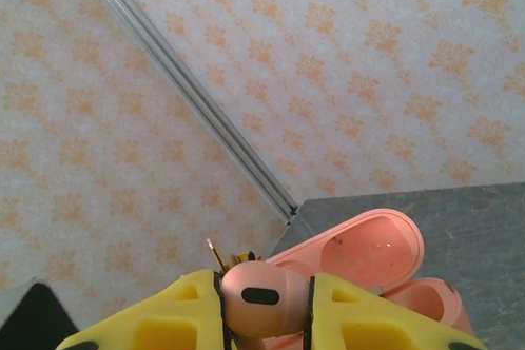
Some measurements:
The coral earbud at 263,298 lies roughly 1.2 centimetres from the fingertips.
